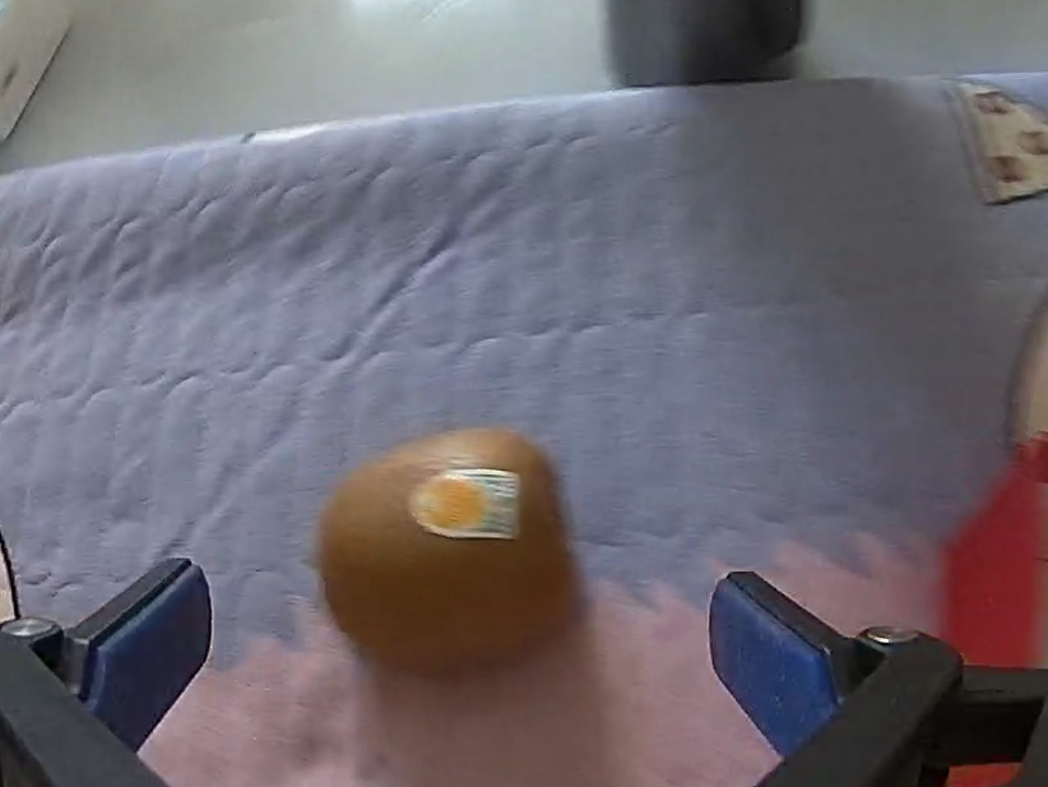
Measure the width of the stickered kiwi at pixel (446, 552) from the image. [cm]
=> 6.1 centimeters
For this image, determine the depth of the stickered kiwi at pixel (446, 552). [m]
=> 0.212 meters
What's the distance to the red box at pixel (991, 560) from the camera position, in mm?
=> 191 millimeters
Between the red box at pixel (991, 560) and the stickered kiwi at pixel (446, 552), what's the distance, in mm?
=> 127 millimeters
